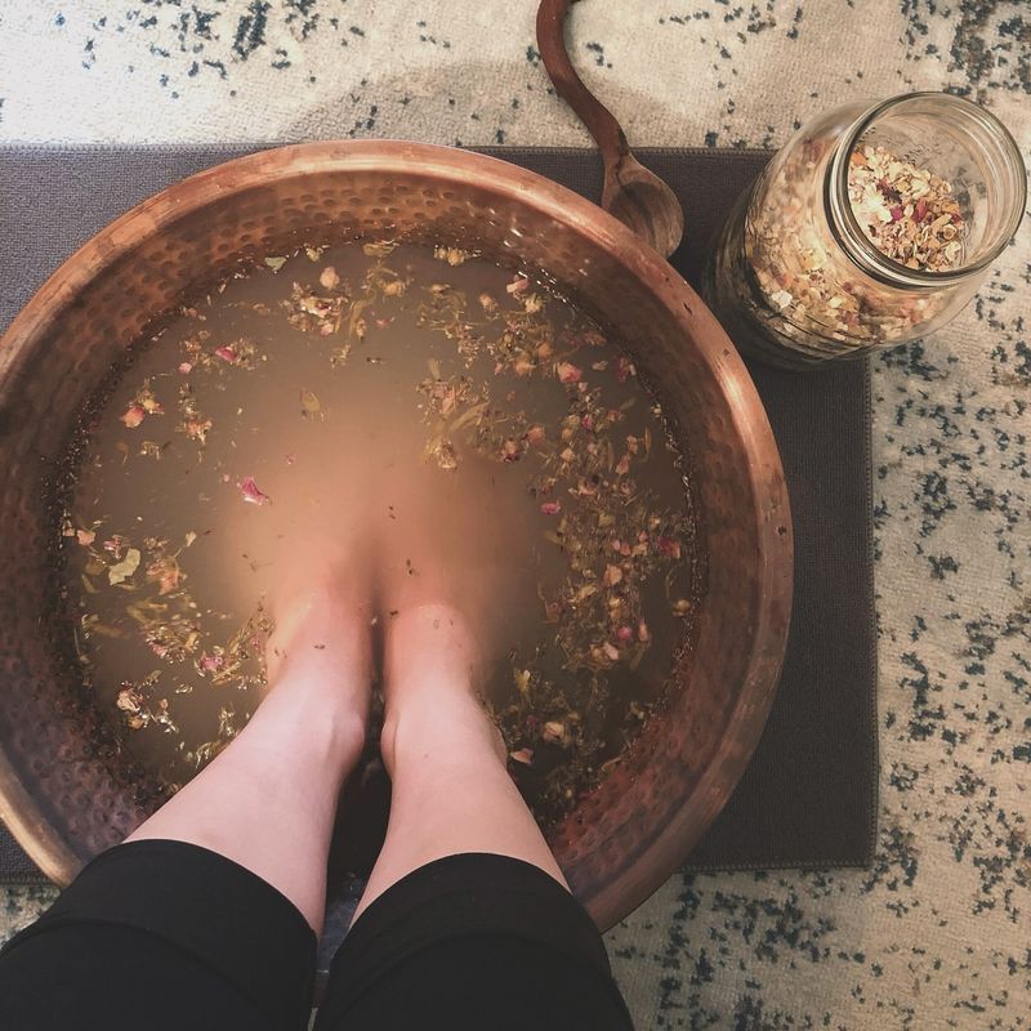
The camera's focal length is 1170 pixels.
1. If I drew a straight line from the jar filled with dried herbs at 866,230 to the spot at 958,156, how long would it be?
roughly 5.7 centimeters
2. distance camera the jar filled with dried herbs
roughly 51.1 centimeters
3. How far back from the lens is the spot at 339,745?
roughly 52.1 centimeters
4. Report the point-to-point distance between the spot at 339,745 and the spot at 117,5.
roughly 39.6 centimeters
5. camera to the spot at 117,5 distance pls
roughly 60.4 centimeters
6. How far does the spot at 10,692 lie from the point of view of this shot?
roughly 51.0 centimeters
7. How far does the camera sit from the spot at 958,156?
roughly 52.2 centimeters
